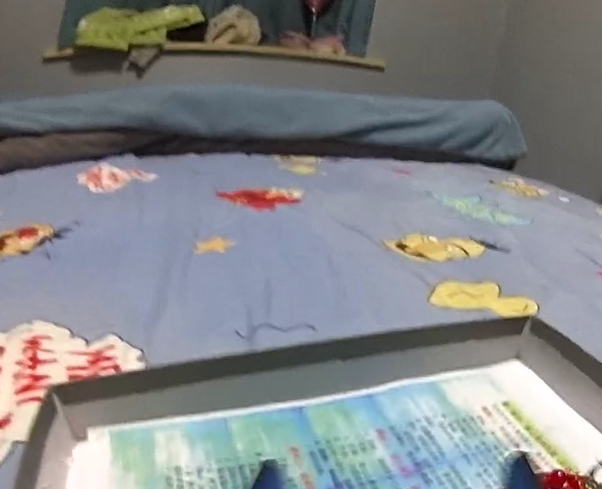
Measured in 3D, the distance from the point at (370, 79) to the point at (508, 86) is 0.75 m.
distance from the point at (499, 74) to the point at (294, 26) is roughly 1.22 m
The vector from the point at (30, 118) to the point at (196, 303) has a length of 0.83 m.
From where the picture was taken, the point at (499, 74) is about 2.37 m away.
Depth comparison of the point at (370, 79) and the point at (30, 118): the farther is the point at (370, 79).
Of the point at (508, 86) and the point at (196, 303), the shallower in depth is the point at (196, 303).
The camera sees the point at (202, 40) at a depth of 2.14 m.
